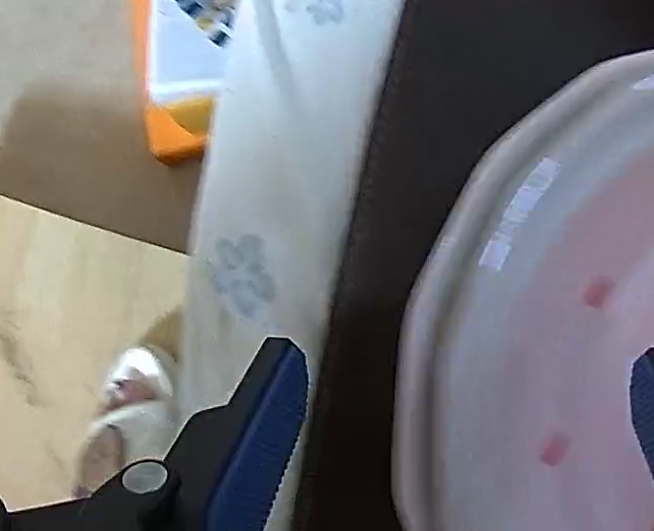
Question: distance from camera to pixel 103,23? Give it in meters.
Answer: 0.657

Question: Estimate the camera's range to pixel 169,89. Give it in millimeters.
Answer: 473

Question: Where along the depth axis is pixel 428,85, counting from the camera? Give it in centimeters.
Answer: 17.5

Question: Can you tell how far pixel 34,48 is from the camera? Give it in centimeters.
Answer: 65.9

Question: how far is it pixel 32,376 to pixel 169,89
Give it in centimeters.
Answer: 27.4

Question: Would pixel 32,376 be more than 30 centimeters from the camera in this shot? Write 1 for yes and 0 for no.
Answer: 1

